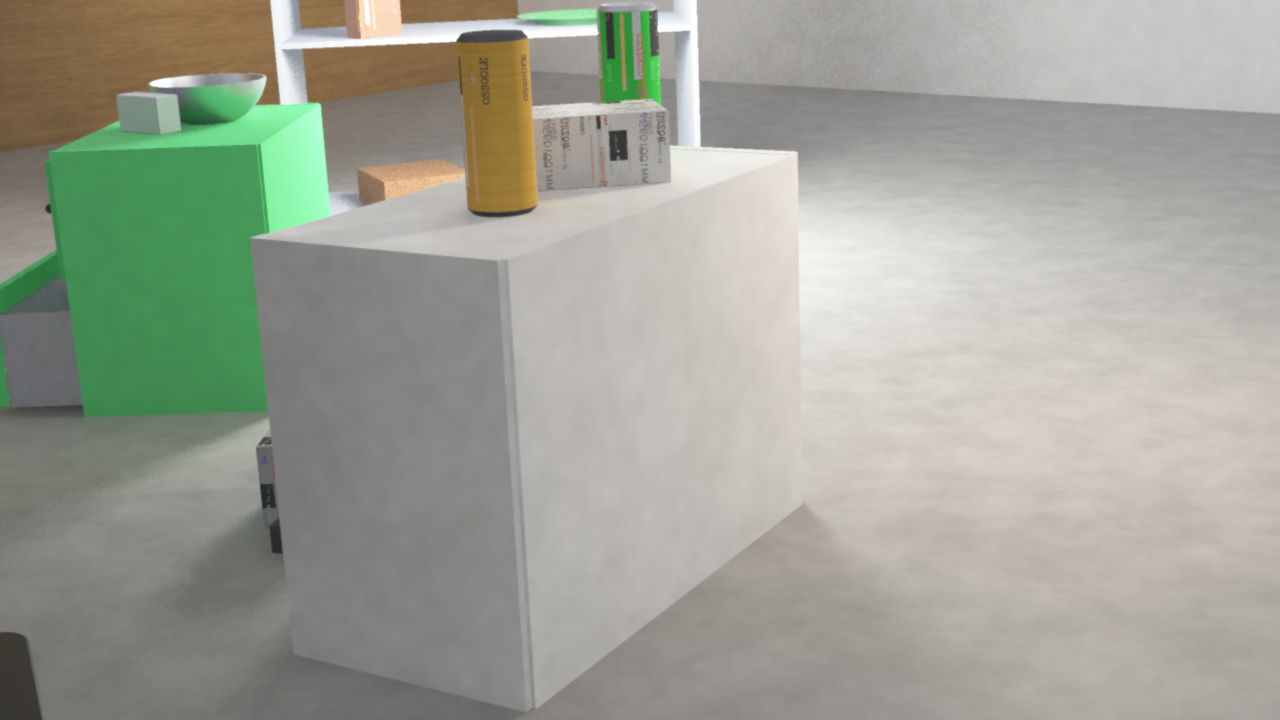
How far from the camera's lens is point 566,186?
136.5 centimetres

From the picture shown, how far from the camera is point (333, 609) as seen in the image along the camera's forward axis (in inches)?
50.41

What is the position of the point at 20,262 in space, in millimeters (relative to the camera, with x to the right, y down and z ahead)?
(-1016, -160, 2786)

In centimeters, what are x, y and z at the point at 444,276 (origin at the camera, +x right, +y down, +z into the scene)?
(-13.2, -5.6, 114.4)

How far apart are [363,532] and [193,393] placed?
75.6 cm

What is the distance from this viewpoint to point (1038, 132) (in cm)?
368.5

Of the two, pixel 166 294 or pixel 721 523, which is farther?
pixel 166 294

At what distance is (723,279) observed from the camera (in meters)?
1.40

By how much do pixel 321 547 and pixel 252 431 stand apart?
0.62 metres

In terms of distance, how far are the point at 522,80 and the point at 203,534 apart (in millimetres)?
583

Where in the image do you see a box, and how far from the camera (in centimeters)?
(601, 144), 136.1 centimeters

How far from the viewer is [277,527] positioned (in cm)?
151.0

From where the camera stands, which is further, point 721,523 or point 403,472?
point 721,523

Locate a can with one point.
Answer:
(497,122)

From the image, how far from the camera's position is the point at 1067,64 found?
13.495ft

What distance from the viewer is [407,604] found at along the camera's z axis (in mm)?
1240

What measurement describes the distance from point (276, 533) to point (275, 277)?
36.4 cm

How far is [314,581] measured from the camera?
4.209ft

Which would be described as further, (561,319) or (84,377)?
(84,377)
